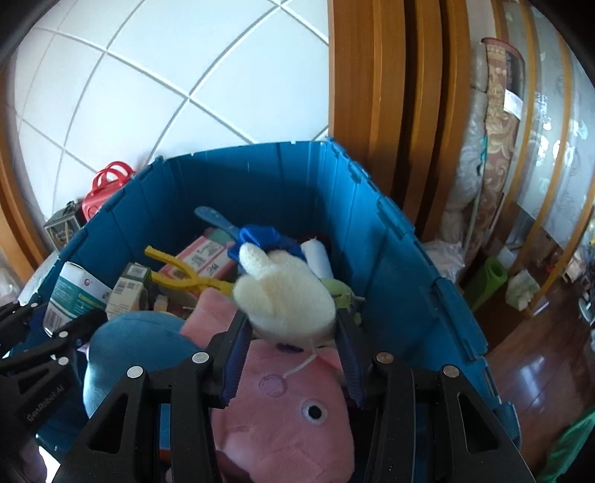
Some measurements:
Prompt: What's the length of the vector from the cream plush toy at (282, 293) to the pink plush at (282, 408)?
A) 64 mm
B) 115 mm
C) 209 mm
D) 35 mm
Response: A) 64 mm

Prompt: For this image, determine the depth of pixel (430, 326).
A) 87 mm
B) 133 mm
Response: B) 133 mm

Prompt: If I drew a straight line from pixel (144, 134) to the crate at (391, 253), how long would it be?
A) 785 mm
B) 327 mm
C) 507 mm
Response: A) 785 mm

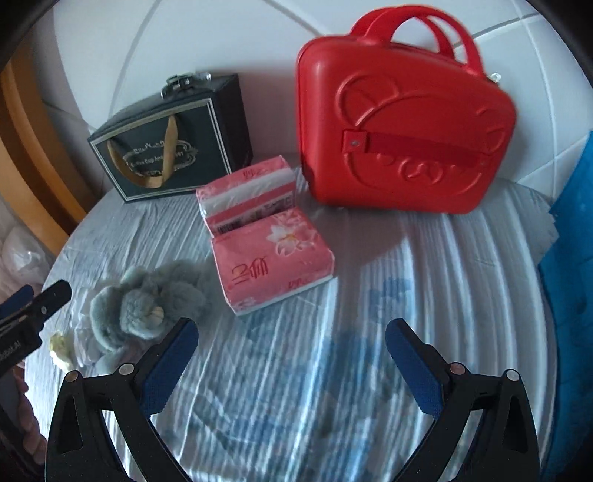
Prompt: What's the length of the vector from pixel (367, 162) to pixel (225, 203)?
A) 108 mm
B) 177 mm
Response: B) 177 mm

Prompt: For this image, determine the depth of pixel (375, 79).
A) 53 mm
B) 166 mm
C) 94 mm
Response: B) 166 mm

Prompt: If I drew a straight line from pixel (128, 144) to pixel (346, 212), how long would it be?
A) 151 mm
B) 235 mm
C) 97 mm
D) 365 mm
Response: D) 365 mm

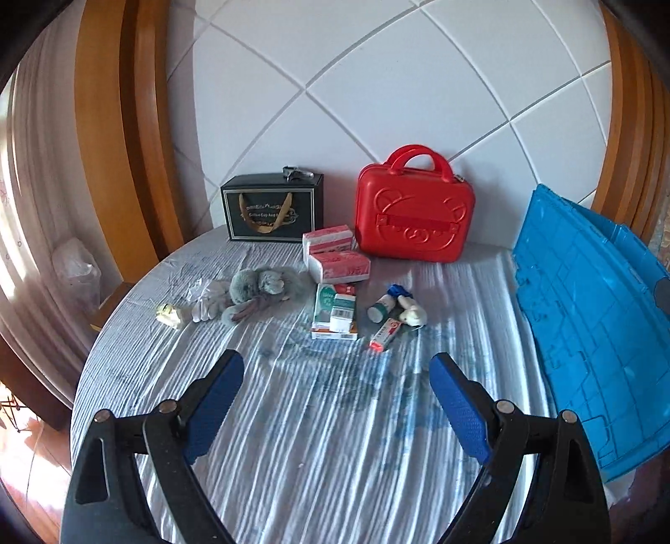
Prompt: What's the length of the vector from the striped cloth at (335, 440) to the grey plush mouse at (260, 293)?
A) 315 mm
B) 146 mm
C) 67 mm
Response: A) 315 mm

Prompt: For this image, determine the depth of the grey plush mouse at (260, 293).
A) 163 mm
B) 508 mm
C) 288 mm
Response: B) 508 mm

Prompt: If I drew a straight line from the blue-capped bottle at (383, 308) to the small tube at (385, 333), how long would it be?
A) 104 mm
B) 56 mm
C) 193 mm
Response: B) 56 mm

